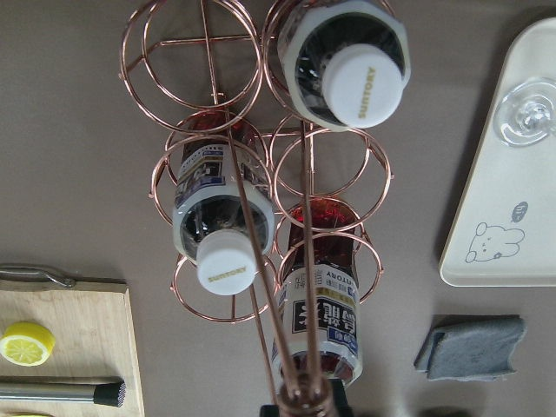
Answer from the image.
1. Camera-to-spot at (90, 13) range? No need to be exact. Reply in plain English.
About 330 mm from the camera.
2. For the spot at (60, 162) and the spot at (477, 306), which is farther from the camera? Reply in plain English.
I'd go with the spot at (477, 306).
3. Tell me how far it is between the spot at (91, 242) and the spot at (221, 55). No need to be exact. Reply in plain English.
About 256 mm, straight-line.
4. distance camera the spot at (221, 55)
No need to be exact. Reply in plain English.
The spot at (221, 55) sits about 354 mm away.
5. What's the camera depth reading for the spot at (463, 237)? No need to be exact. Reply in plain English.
Approximately 476 mm.
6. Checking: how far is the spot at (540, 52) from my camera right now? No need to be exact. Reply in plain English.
It's 364 mm away.
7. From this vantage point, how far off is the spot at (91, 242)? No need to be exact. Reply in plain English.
Around 454 mm.
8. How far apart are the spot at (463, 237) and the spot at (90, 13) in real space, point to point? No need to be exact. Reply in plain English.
The distance is about 444 mm.
